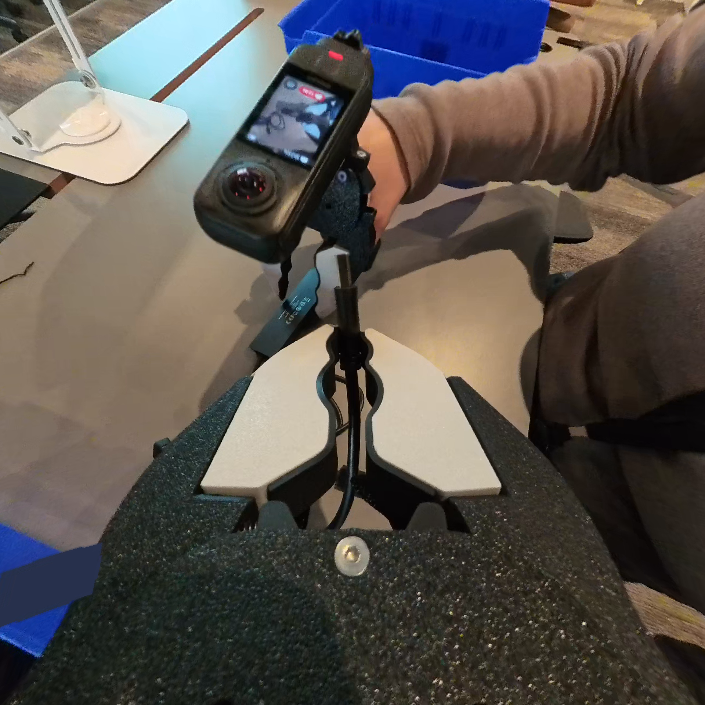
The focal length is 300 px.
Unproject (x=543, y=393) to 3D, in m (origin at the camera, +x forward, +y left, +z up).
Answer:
(0.271, -0.176, -0.038)

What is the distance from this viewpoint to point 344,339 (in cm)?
12.4

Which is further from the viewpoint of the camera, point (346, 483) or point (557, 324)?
point (557, 324)

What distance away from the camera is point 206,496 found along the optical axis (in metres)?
0.061

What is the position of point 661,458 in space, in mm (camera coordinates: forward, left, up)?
(183, -191, -65)

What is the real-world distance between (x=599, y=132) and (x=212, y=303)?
39.5 centimetres

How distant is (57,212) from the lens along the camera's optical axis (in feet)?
1.135

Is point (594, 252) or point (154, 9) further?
point (154, 9)

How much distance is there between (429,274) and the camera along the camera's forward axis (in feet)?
1.079

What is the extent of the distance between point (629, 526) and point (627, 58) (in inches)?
14.85

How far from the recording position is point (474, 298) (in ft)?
1.041

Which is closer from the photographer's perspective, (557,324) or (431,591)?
(431,591)

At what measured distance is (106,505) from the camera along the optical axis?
229 millimetres

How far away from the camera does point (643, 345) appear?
0.196 meters

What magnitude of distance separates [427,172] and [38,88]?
259.8 cm

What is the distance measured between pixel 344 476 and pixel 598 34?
3494 millimetres

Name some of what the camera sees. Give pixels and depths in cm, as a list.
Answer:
- blue bin (419, 46): 45.1 cm
- grey table (114, 324): 29.1 cm
- flat black hub (290, 320): 28.4 cm

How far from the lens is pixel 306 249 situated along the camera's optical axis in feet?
1.105
